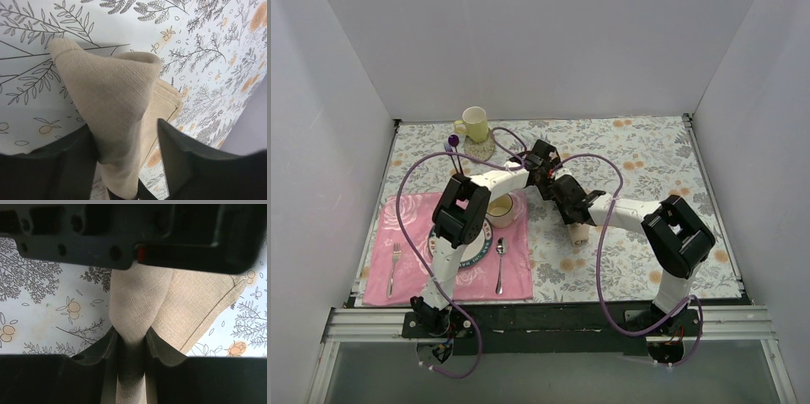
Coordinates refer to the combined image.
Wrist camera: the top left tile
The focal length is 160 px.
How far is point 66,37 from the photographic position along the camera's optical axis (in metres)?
0.10

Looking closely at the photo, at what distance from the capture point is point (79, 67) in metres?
0.09

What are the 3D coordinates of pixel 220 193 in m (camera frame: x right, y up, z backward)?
(0.029, -0.030, -0.052)

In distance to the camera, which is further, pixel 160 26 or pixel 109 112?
pixel 160 26

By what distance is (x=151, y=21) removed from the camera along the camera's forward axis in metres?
0.13

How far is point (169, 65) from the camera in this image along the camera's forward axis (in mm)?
173

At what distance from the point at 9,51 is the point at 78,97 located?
4.4 centimetres

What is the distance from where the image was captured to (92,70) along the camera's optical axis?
8.6 centimetres

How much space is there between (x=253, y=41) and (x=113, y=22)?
10.90 inches

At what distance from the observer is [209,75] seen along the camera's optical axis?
0.24 metres

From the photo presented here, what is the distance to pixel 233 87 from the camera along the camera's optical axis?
32.8 cm

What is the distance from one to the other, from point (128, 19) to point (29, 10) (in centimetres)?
6.2

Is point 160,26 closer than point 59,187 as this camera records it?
No

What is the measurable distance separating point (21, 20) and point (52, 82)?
3.9cm

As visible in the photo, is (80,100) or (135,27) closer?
(80,100)

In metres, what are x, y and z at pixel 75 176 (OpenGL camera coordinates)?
(-0.027, -0.038, -0.082)

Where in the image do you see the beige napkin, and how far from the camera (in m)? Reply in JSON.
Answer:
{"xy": [112, 91], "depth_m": 0.090}

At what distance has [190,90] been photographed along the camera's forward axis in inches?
8.94
